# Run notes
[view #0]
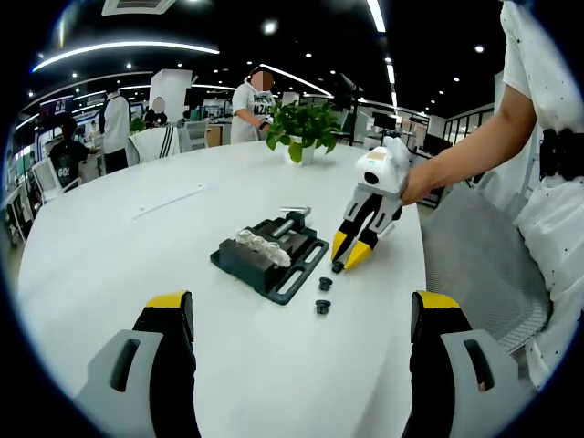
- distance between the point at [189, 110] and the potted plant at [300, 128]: 162 inches
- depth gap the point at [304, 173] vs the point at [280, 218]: 15 inches
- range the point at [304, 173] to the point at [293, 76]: 236 inches
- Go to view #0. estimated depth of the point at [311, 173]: 30 inches
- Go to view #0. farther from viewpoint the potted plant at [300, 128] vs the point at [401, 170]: The potted plant at [300, 128]
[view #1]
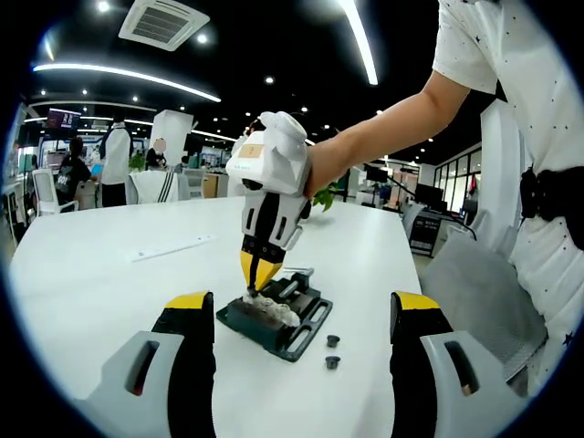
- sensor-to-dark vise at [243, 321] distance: 8 inches
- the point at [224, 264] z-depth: 16 inches
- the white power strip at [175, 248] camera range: 17 inches
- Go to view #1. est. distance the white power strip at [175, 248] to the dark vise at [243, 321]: 13 inches
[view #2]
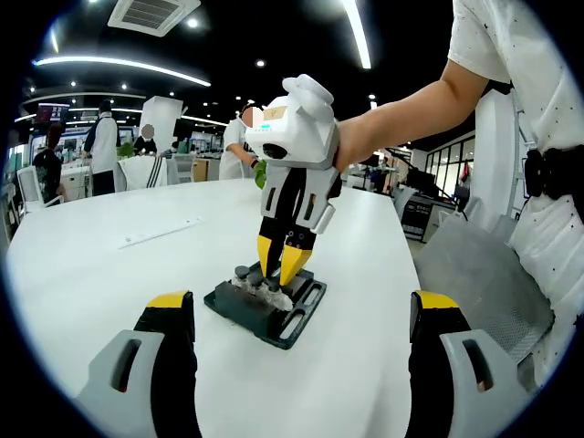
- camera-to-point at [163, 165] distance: 37 inches
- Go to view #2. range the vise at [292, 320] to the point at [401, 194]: 128 inches
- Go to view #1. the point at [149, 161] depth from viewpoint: 121 inches
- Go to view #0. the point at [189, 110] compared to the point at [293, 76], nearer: The point at [189, 110]
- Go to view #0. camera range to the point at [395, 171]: 10 inches
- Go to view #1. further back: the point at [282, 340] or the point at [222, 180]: The point at [222, 180]
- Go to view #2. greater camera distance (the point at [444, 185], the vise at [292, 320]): The point at [444, 185]
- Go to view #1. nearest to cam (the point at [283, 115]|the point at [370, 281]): The point at [283, 115]
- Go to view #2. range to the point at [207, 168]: 196 inches
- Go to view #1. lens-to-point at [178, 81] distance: 117 inches
